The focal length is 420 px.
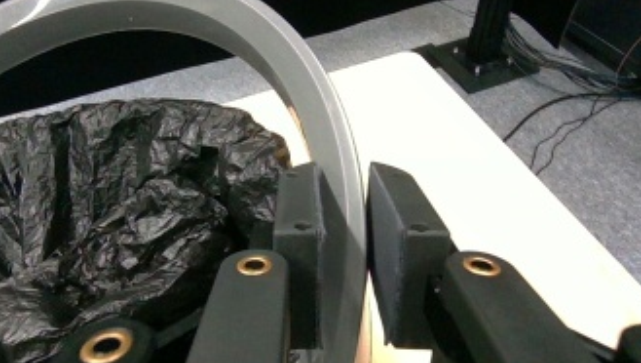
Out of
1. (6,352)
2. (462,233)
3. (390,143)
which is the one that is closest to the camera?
(6,352)

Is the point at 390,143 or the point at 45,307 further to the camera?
the point at 390,143

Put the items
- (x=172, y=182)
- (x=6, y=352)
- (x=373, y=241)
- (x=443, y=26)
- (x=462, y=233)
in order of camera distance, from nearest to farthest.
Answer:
(x=373, y=241) < (x=6, y=352) < (x=172, y=182) < (x=462, y=233) < (x=443, y=26)

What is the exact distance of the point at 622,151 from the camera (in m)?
1.346

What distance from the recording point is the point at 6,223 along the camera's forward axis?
8.79 inches

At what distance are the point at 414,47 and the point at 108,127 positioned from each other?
1.565 m

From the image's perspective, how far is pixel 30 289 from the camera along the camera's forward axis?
0.139 metres

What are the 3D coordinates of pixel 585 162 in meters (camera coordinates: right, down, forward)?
(0.808, -0.056, 1.328)

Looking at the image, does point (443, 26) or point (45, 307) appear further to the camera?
point (443, 26)

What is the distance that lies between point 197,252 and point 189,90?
4.155 ft

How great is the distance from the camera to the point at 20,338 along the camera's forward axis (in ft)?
0.403

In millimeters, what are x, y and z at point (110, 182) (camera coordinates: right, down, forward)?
(-118, 1, 230)

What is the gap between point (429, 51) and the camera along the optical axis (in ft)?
5.615

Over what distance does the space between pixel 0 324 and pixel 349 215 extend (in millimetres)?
115

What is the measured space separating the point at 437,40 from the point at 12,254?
5.534ft

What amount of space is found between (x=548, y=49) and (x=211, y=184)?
167.8 cm

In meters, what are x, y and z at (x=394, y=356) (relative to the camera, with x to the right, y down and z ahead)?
(0.070, 0.166, 0.405)

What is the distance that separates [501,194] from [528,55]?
1.286 m

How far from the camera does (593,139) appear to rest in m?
1.385

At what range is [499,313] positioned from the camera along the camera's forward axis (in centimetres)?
6.2

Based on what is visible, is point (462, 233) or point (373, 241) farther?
point (462, 233)

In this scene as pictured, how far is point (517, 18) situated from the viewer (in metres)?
1.549

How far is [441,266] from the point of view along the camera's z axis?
0.078 metres
